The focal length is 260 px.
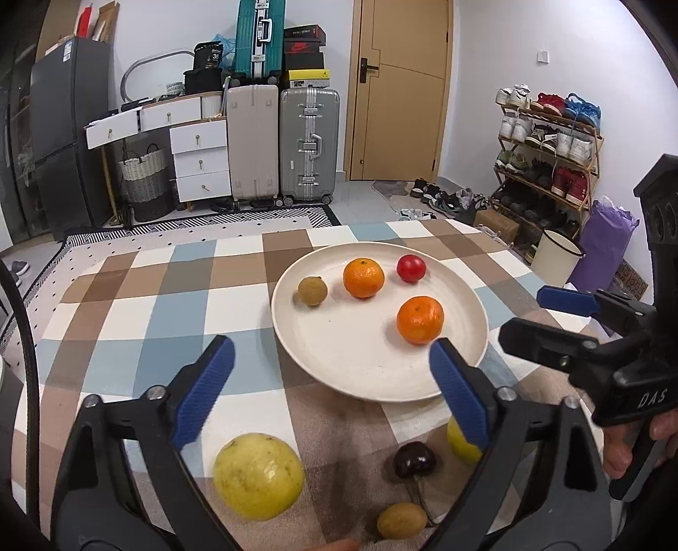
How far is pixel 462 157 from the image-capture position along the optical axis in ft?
6.452

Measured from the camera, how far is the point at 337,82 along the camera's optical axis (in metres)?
1.627

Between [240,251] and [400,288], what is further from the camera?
[240,251]

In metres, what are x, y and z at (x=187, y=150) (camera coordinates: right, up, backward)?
(-0.833, 0.661, -1.228)

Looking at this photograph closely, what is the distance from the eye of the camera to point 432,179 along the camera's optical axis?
2.306 meters

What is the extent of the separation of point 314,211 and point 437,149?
4.854 ft

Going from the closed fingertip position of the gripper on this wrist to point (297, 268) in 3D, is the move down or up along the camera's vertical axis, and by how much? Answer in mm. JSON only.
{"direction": "up", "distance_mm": 31}

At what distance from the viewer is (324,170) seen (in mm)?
1510

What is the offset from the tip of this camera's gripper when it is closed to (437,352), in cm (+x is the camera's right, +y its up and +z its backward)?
(4.4, -0.1, 3.3)

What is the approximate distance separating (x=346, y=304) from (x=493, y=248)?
11.59 inches

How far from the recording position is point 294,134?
135.0 cm

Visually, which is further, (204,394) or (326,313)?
(326,313)

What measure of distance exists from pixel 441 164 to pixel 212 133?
2.031 metres

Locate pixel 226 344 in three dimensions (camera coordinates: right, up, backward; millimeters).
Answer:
(-42, -32, -96)

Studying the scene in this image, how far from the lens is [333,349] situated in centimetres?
20.7

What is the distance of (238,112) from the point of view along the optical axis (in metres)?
1.201

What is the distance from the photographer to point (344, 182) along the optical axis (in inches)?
81.20

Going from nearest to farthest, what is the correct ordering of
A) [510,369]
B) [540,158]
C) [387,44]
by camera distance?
[510,369], [540,158], [387,44]

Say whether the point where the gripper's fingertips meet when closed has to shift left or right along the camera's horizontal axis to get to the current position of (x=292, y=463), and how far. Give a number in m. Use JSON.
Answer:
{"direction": "left", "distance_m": 0.020}

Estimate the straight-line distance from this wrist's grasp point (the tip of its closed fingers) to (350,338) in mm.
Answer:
93

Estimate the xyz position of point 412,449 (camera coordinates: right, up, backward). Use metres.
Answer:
(0.049, -0.111, -0.123)

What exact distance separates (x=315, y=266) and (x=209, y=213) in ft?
4.748

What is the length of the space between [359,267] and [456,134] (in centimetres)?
236.4

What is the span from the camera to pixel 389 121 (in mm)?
1902

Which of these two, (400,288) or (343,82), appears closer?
(400,288)

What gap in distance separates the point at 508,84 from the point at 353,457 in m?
2.207

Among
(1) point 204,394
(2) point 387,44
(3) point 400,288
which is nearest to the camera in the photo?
(1) point 204,394
